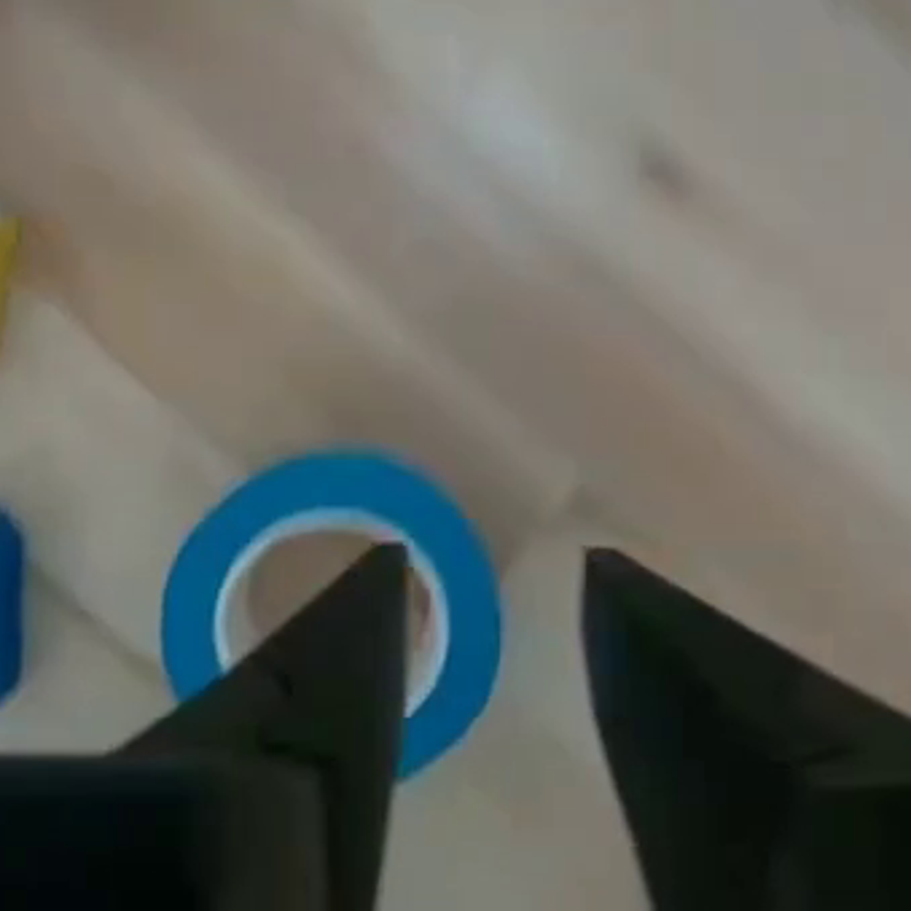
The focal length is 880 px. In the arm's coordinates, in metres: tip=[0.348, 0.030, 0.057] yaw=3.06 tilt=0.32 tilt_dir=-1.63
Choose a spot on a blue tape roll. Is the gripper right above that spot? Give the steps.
Blue tape roll: pixel (455, 568)
Going straight down, the gripper lands at: (478, 528)
Offset right in the image ≈ -0.004 m
Offset up in the image ≈ -0.006 m
Image right, in the arm's axes = (cos(yaw), sin(yaw)) = (cos(3.06), sin(3.06)) = (-0.997, 0.082)
Image up, in the arm's axes = (-sin(yaw), cos(yaw)) = (-0.082, -0.997)
Move = offset right * image right + offset up * image up = -0.004 * (-0.997, 0.082) + (-0.006) * (-0.082, -0.997) = (0.004, 0.006) m
Goal = tip + move = (0.348, 0.030) + (0.004, 0.006) = (0.352, 0.036) m
Length of the move = sqrt(0.004^2 + 0.006^2) = 0.007 m
Lined up (within 0.02 m)? 0.007 < 0.02, so yes
